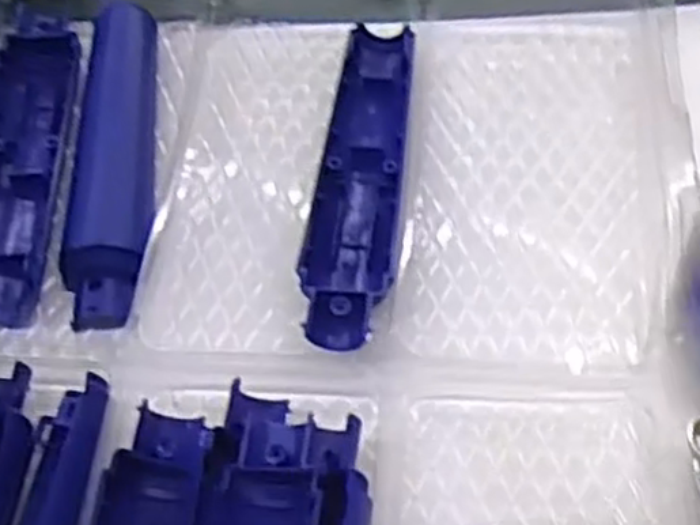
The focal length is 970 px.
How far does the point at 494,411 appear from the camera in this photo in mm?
372

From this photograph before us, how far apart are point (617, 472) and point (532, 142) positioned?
154mm

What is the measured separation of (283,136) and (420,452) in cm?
16.3

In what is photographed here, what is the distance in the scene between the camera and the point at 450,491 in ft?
1.181

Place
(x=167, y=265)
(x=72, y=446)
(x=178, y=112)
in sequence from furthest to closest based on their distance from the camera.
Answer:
(x=178, y=112), (x=167, y=265), (x=72, y=446)

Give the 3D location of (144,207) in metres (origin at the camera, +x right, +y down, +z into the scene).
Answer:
(-0.089, -0.024, 0.430)

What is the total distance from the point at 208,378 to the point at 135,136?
126mm

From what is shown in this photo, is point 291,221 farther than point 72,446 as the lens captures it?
Yes

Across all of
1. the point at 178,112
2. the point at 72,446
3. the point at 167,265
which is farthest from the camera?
the point at 178,112

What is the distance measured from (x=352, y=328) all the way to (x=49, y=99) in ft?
0.625

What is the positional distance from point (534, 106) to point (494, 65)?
0.102 feet

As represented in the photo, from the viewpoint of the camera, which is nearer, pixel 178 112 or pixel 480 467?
pixel 480 467

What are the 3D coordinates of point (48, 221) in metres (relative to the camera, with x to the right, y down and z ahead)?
(-0.129, -0.018, 0.427)

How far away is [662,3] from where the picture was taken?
45.1 centimetres

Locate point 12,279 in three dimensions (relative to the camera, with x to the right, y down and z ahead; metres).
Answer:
(-0.139, 0.007, 0.413)

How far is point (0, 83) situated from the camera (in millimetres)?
466

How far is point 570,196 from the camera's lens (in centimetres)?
41.5

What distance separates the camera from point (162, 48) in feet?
1.570

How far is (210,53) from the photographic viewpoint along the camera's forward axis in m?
0.475

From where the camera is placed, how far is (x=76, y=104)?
0.463m

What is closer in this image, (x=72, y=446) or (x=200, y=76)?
(x=72, y=446)

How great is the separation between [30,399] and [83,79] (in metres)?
0.162

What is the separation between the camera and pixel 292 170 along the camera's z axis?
0.440 m
